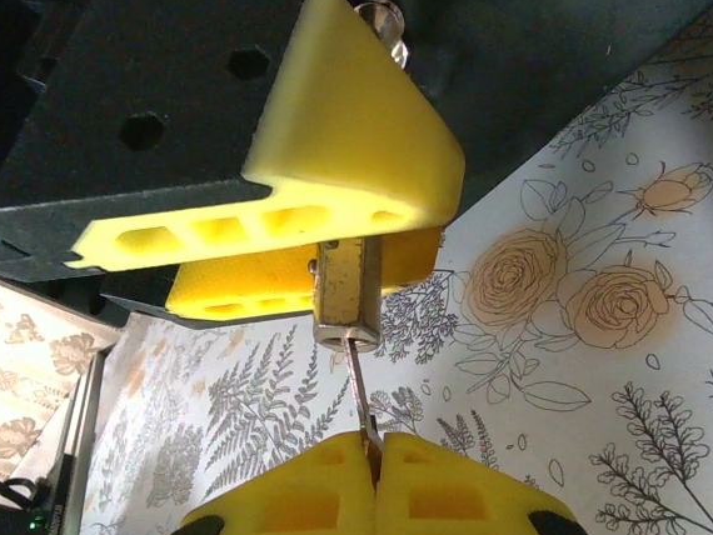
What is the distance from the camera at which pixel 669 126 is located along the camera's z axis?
15.2cm

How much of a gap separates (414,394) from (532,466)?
0.06 metres

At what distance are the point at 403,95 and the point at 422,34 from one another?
0.04 metres

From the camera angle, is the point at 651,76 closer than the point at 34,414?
Yes

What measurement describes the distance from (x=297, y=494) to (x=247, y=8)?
0.236 feet

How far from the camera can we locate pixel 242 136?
0.07 m

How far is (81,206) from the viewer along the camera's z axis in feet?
0.21

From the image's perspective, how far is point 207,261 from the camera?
0.353 ft

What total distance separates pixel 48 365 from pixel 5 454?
0.14 m

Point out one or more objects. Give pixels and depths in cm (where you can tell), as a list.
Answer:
- key (357,390)
- padlock (348,290): 8.4 cm

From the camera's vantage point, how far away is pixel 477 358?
0.16 metres

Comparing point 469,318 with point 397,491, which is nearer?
point 397,491

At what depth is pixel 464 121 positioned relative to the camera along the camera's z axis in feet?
0.42

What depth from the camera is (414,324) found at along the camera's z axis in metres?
0.20

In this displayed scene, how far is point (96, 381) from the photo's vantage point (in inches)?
23.62

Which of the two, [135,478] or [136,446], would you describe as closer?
[135,478]

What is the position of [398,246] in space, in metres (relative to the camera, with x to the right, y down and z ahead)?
(0.009, -0.004, 0.102)

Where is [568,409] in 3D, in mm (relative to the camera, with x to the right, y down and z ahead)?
(57, 38, 129)
